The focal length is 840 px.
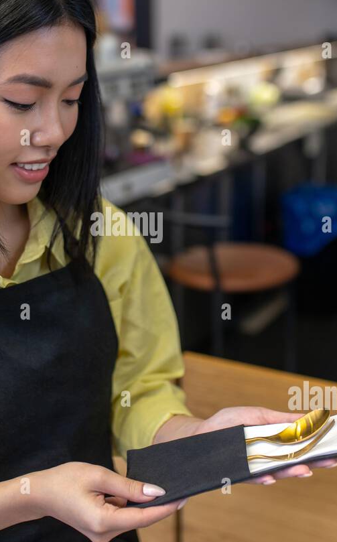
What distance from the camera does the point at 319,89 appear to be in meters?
6.18

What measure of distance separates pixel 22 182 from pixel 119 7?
20.6 feet

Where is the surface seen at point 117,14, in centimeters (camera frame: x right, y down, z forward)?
(-43, -215, 697)

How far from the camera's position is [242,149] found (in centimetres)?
399

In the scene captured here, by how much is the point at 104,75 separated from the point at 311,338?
1716 millimetres

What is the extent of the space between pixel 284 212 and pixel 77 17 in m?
3.54

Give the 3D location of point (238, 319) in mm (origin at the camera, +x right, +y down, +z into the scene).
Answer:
(349, 243, 4192)

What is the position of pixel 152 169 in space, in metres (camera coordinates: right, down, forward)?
(-0.06, -0.38, 3.12)

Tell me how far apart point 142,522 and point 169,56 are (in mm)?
6082

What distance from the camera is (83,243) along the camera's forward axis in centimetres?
115

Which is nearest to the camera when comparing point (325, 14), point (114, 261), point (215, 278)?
point (114, 261)

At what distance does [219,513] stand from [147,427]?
48 cm

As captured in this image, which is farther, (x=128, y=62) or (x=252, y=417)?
(x=128, y=62)

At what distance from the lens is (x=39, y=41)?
928 millimetres

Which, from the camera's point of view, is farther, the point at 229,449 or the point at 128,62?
the point at 128,62

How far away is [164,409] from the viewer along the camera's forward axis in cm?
118

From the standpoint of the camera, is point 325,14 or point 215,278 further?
point 325,14

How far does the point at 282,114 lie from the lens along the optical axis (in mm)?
5194

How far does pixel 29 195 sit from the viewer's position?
1.02m

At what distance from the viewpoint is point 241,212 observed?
164 inches

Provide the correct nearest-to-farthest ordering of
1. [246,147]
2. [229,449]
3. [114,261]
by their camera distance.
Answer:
[229,449] < [114,261] < [246,147]

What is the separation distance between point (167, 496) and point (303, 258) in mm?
3358

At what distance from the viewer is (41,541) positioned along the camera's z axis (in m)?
1.11
